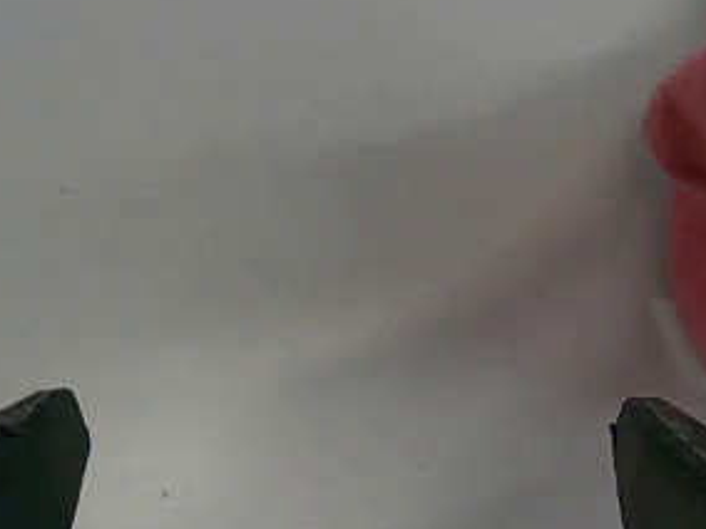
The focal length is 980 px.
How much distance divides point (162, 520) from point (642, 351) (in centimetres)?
26.5

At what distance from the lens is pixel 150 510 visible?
39.0cm

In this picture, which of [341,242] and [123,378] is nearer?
[123,378]

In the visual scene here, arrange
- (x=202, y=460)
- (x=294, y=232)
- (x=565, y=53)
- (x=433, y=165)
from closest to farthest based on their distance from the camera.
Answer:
(x=202, y=460) < (x=294, y=232) < (x=433, y=165) < (x=565, y=53)

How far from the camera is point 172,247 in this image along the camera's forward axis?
17.16 inches

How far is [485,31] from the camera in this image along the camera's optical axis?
555mm

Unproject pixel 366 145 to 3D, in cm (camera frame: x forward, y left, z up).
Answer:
(49.5, -0.7, 6.0)

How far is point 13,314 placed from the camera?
1.311 feet

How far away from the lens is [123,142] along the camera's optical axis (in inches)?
17.58

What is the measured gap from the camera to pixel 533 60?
22.04 inches

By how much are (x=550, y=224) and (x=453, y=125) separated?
7.4cm

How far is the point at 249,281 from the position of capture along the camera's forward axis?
44.3 cm

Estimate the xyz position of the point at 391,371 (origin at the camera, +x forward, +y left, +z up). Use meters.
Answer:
(0.453, -0.018, -0.050)

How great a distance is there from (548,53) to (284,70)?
0.166 m

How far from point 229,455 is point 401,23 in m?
0.256

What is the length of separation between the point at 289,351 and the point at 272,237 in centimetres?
5.5

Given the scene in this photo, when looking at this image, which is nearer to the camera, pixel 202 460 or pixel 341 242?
pixel 202 460

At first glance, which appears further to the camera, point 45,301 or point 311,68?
point 311,68

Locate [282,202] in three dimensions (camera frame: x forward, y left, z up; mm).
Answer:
(465, 33, 29)

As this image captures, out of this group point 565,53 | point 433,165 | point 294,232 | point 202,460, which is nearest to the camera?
point 202,460

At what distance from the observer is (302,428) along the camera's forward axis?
426 mm

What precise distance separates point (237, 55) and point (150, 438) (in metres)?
0.196

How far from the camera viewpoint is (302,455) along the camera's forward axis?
0.422 m
